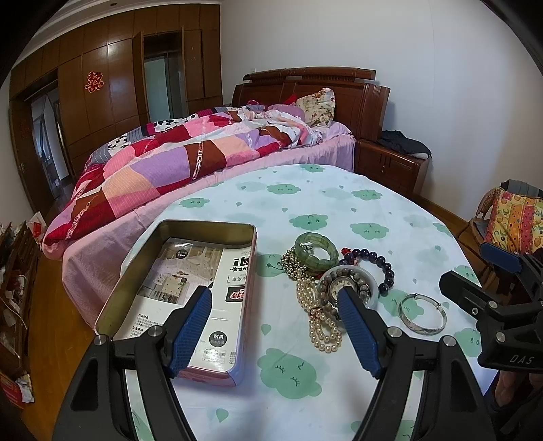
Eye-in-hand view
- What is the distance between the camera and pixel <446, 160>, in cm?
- around 112.9 centimeters
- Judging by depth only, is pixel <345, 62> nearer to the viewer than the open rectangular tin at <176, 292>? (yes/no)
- no
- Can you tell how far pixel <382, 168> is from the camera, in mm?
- around 1291 millimeters
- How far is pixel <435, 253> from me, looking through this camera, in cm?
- around 26.9 centimeters
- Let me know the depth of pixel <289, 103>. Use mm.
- around 1620 millimeters
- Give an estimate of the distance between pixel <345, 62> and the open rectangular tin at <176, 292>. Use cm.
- around 209.5 centimeters
